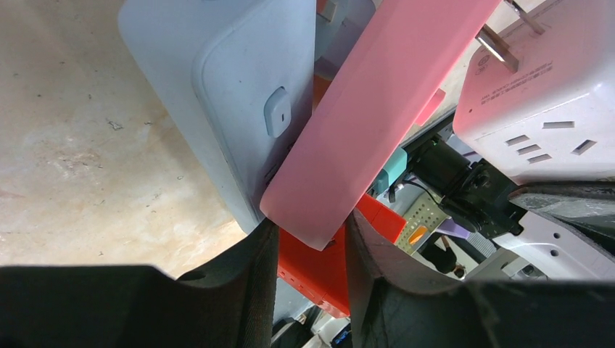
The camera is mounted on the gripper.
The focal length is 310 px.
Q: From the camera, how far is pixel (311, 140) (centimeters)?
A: It's about 10.6 centimeters away.
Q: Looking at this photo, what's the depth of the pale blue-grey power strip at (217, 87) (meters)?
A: Around 0.074 meters.
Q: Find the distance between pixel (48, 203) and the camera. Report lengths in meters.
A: About 0.112 meters from the camera.
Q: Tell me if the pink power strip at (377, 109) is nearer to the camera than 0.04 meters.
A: no
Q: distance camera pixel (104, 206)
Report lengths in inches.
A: It's 5.2 inches away.
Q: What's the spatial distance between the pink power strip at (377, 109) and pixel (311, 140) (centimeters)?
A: I get 2.4 centimeters.
